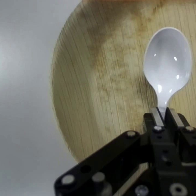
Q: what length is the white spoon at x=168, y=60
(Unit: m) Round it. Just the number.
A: 0.07
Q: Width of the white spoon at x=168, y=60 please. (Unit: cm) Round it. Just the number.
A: 4
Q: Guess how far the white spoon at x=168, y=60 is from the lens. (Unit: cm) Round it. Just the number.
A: 17
